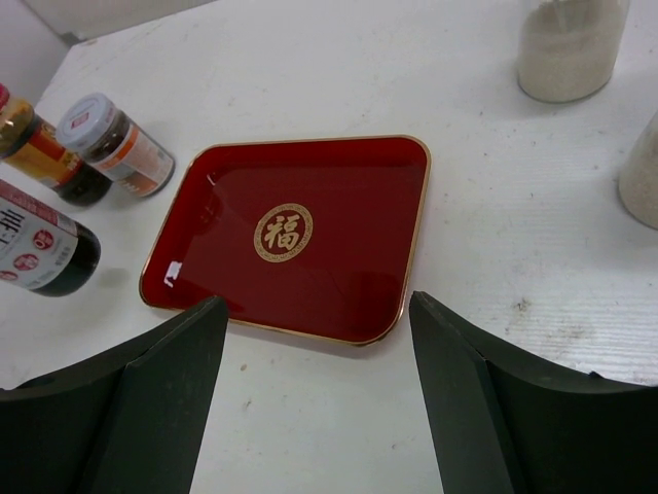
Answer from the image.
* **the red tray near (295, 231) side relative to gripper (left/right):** left
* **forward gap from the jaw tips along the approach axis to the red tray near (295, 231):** 14.9 centimeters
